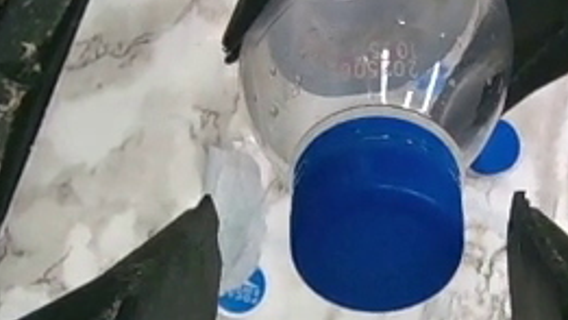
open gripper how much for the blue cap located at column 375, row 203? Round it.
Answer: 0.03 m
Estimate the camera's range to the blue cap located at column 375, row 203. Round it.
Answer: 0.14 m
